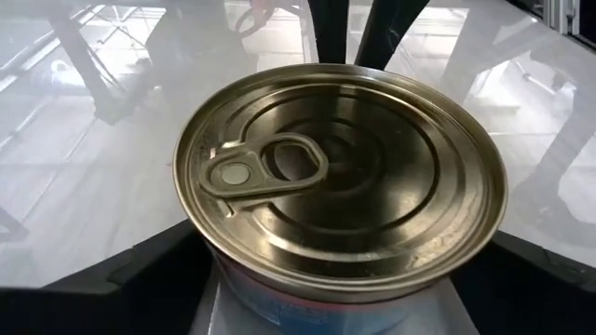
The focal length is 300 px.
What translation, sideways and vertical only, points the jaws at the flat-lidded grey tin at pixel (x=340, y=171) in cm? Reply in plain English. About 0.0cm to the right and 2.8cm up.
